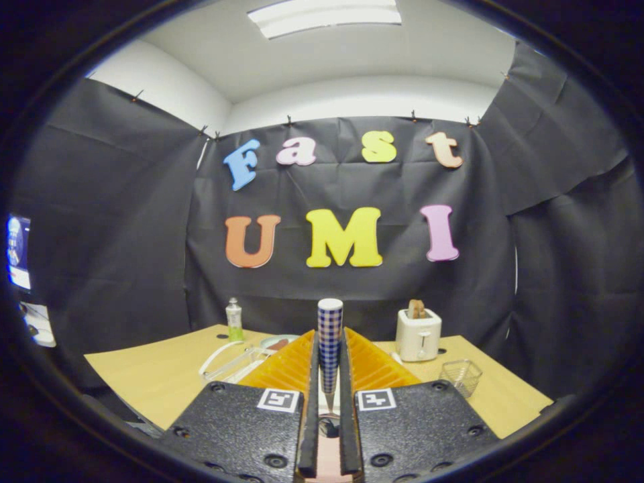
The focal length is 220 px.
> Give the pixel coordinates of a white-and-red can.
Not in frame
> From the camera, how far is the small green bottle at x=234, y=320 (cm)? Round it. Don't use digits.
Seventy-one centimetres
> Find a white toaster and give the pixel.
x=418, y=335
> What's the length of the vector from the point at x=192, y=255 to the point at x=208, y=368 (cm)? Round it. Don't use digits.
Eighty-two centimetres
